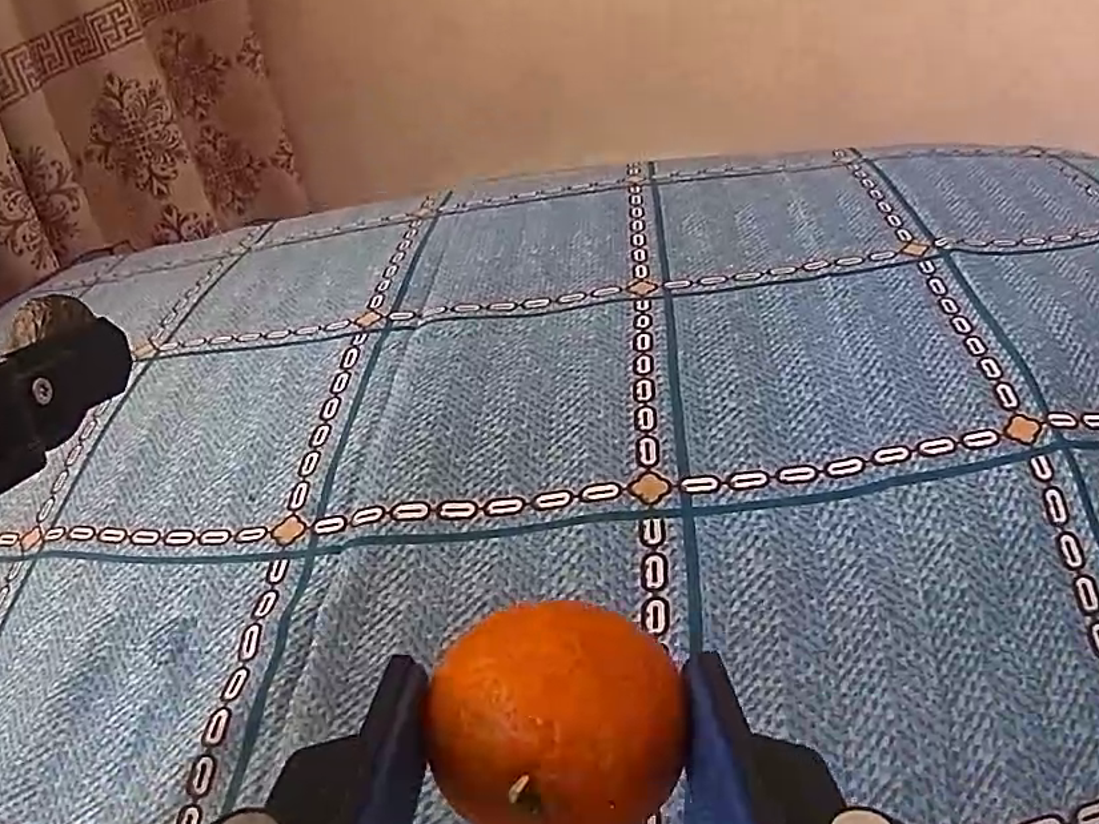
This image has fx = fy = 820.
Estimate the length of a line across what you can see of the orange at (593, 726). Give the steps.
Real span ~ 3.6 cm
Endpoints: (428, 726), (685, 726)
Span in pixels = 685 - 428 = 257 px
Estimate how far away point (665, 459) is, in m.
0.27
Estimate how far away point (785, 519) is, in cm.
24.5
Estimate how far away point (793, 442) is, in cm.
26.7
